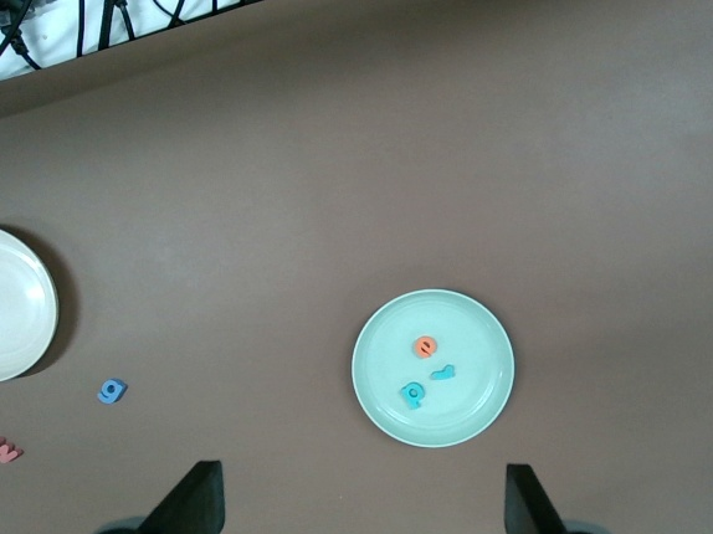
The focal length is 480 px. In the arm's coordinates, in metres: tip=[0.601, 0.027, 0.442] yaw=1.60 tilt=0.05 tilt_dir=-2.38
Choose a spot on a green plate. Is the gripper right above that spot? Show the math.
Green plate: at (466, 335)
Spot straight below the gripper: (400, 320)
Offset right in the image ≈ 0.081 m
Offset up in the image ≈ -0.020 m
Image right, in the arm's axes = (cos(yaw), sin(yaw)) = (cos(1.60), sin(1.60)) = (-0.029, 1.000)
Image up, in the arm's axes = (-sin(yaw), cos(yaw)) = (-1.000, -0.029)
Move = offset right * image right + offset up * image up = 0.081 * (-0.029, 1.000) + (-0.020) * (-1.000, -0.029) = (0.018, 0.082) m
Goal = tip + move = (0.601, 0.027) + (0.018, 0.082) = (0.619, 0.109) m
Distance to move = sqrt(0.018^2 + 0.082^2) = 0.084 m
Lined up (within 0.02 m)? 0.084 >= 0.02, so no
